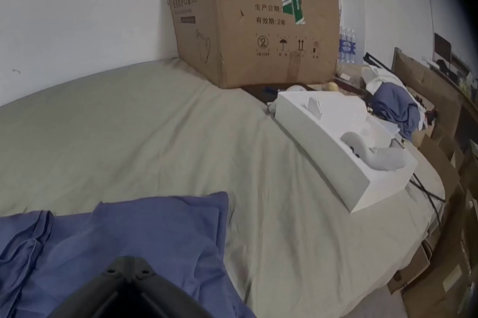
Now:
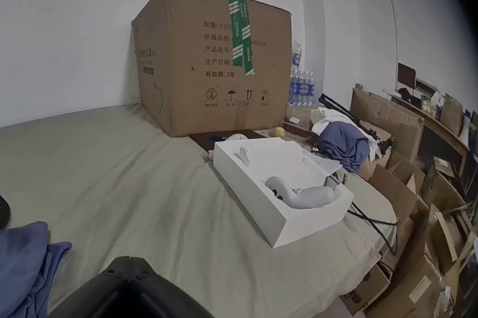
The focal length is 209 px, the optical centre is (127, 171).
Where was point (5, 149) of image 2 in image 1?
[38, 113]
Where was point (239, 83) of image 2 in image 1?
[290, 32]
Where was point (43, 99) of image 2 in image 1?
[73, 60]
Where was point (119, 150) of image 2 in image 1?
[169, 103]
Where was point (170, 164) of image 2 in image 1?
[229, 116]
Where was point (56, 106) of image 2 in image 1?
[88, 65]
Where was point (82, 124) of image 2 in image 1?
[120, 81]
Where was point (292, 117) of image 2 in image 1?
[343, 74]
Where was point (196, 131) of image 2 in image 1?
[248, 82]
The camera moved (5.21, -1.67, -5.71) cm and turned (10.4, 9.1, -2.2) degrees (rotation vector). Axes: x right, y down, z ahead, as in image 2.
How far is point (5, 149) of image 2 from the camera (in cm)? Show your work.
Same point in image 1: (38, 113)
Lens distortion: too large to triangulate
Depth by eye ≈ 76.8 cm
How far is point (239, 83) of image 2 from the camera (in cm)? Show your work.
Same point in image 1: (290, 32)
Lens distortion: too large to triangulate
Depth by eye ≈ 62.0 cm
